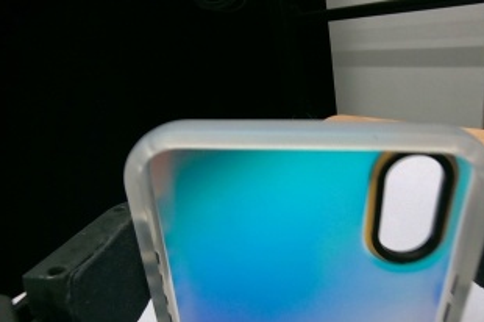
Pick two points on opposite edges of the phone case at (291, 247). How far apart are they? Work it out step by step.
Real span ≈ 7.8 cm
Endpoints: (141, 247), (481, 247)
Span in pixels = 481 - 141 = 340 px
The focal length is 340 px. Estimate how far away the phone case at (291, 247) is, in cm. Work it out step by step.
Depth = focal length · real span / span in pixels = 340 · 7.8 / 340 = 7.8 cm
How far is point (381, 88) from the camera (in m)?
1.599
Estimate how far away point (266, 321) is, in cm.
8.0
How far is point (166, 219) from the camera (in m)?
0.067
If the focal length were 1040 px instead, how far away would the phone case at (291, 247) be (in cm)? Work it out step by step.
Depth = focal length · real span / span in pixels = 1040 · 7.8 / 340 = 23.9 cm
